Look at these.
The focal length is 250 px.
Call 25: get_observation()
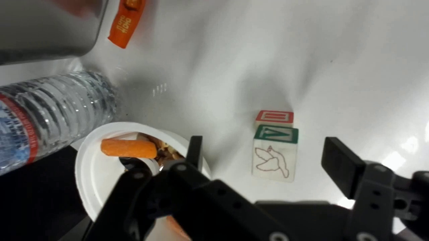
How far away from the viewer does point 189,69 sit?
The distance from the camera to point 189,69 is 0.230 meters.

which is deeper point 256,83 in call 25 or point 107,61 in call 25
Checking point 256,83 in call 25 against point 107,61 in call 25, the farther from the camera turns out to be point 107,61 in call 25.

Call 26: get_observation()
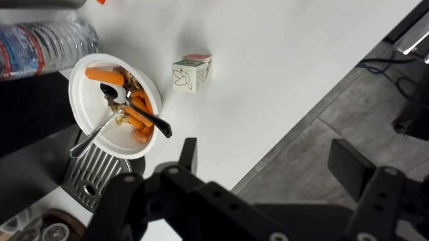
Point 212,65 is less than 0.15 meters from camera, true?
no

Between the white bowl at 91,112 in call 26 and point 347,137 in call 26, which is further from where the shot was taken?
Given point 347,137 in call 26 and the white bowl at 91,112 in call 26, the farther one from the lens is point 347,137 in call 26.

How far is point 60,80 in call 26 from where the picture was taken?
The estimated depth of point 60,80 in call 26 from the camera is 0.419 meters.

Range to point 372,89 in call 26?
The distance from the camera to point 372,89 in call 26 comes out to 1.019 meters.

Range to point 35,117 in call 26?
The image puts point 35,117 in call 26 at a depth of 0.346 meters.

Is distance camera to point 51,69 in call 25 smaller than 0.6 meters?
yes

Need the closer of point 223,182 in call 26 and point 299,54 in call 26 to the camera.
In the comparison between point 223,182 in call 26 and point 299,54 in call 26, the closer to the camera is point 299,54 in call 26.

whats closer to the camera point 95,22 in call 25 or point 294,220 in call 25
Of point 95,22 in call 25 and point 294,220 in call 25, the camera is closer to point 294,220 in call 25.

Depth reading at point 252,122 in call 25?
In camera coordinates, point 252,122 in call 25 has a depth of 0.227 meters.

